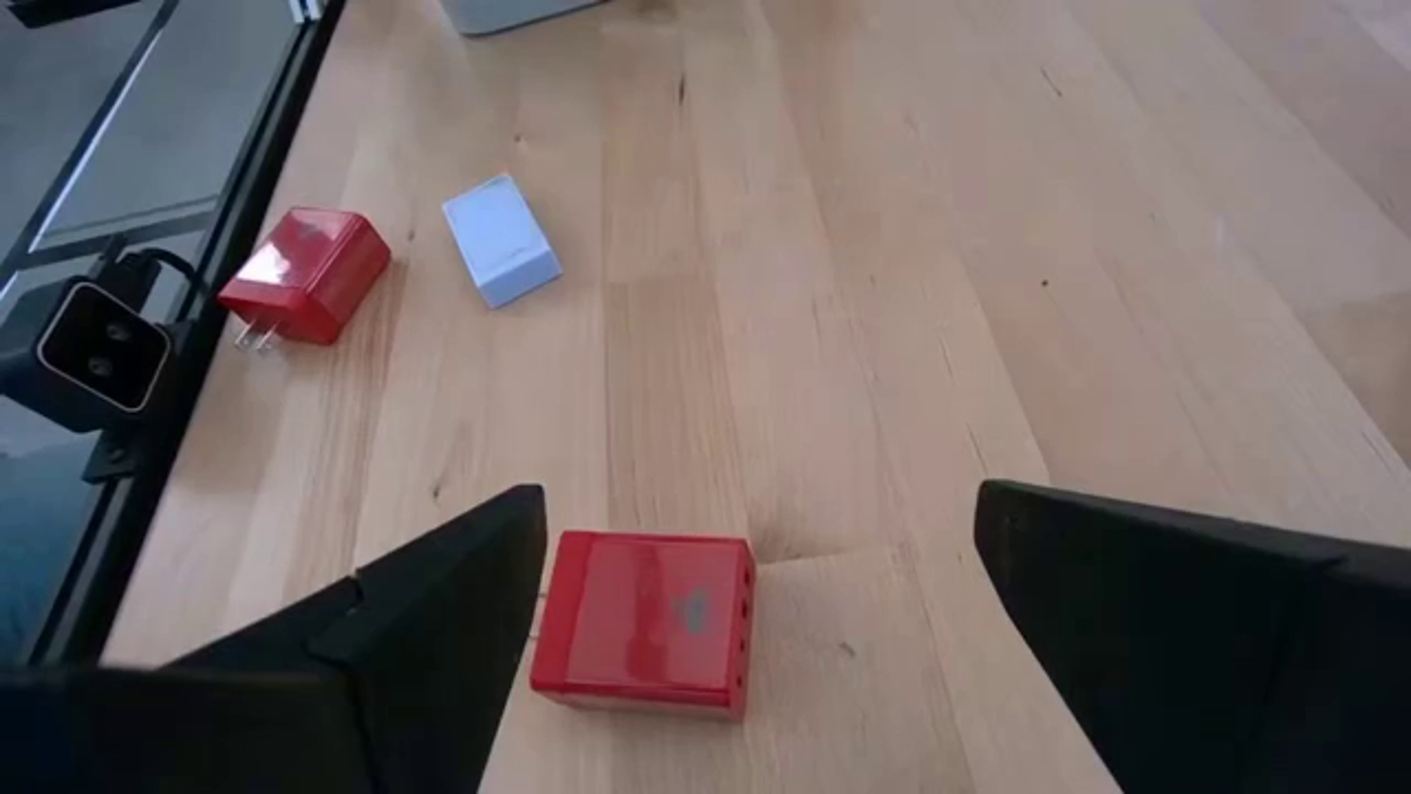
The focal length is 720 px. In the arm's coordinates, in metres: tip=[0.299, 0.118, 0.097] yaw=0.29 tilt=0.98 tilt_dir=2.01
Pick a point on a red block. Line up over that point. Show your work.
Red block: pixel (640, 623)
Spot straight below the gripper: (829, 684)
Gap right in the image ≈ -0.048 m
Gap up in the image ≈ 0.011 m
Image right, in the arm's axes = (cos(yaw), sin(yaw)) = (cos(0.29), sin(0.29)) = (0.958, 0.286)
Image up, in the arm's axes = (-sin(yaw), cos(yaw)) = (-0.286, 0.958)
Move = gap right · image right + gap up · image up = -0.048 · (0.958, 0.286) + 0.011 · (-0.286, 0.958) = (-0.049, -0.003) m
Target = tip + move = (0.299, 0.118) + (-0.049, -0.003) = (0.250, 0.115) m
Length of the move = √((-0.049)² + (-0.003)²) = 0.049 m
Lined up before moving (within 0.02 m)? 0.049 ≥ 0.02, so no
